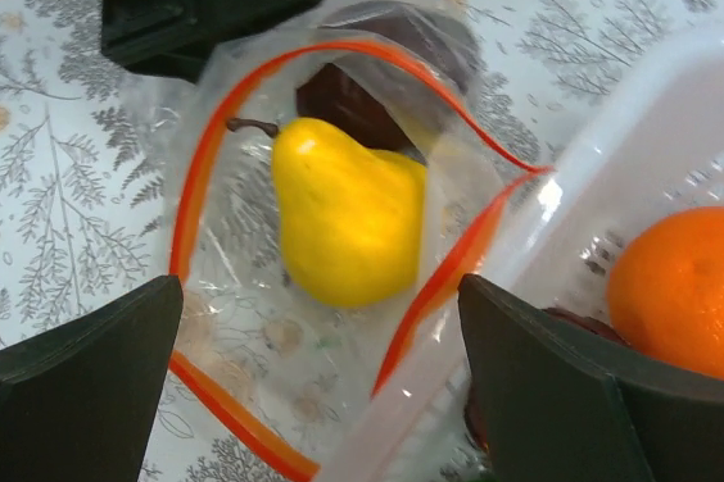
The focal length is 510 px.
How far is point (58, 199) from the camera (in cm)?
28.6
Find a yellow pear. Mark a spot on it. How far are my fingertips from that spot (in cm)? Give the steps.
Where the fingertips would meet: pixel (317, 287), depth ≈ 14.9 cm
Yellow pear: pixel (349, 198), depth ≈ 19.7 cm
Forward = object depth − fingertip depth = 19.7 − 14.9 = 4.8 cm
Right of the fingertips ≈ 1.2 cm
Down from the fingertips ≈ -2.9 cm
Total distance = √(forward² + right² + down²) = √(4.8² + 1.2² + (-2.9)²) = 5.7 cm
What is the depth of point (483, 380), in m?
0.13
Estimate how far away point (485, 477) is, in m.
0.23
